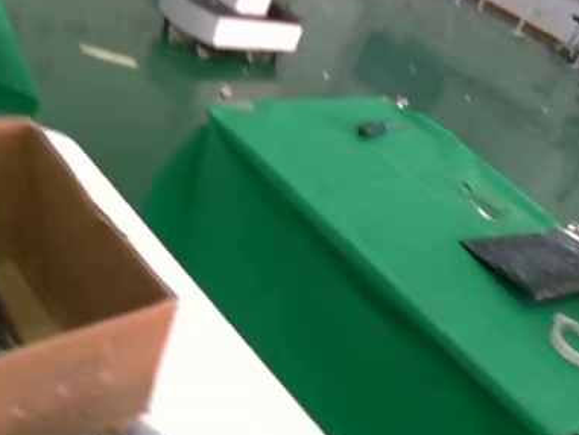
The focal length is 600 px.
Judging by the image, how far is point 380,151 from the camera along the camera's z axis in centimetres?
120.0

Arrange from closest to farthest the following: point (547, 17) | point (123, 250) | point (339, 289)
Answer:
point (123, 250), point (339, 289), point (547, 17)

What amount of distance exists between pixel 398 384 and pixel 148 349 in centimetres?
52.3

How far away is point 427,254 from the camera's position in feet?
3.072

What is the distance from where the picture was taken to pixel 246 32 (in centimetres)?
311.5

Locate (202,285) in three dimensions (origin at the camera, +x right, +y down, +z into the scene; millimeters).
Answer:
(-160, 127, 1148)

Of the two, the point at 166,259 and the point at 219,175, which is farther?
the point at 219,175

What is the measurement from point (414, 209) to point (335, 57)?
3.232 metres

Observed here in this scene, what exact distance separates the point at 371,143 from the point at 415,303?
47.5cm

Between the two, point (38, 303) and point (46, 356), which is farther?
point (38, 303)

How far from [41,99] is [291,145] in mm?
1666

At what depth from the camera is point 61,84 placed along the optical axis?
100.27 inches

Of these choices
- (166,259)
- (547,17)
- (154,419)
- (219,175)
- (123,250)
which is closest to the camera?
(123,250)

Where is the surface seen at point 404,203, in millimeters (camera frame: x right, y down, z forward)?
(207, -26, 1052)

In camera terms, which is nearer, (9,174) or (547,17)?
(9,174)

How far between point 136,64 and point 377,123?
1.997m

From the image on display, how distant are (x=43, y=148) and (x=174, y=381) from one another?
23.9cm

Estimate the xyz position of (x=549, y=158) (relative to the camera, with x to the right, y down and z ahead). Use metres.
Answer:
(1.816, -0.408, 3.996)

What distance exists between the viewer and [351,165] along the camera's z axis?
110.3 centimetres

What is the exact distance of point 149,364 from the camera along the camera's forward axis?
43.6 centimetres

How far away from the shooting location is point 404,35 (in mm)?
5230

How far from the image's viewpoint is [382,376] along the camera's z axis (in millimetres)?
872

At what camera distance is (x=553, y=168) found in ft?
12.716
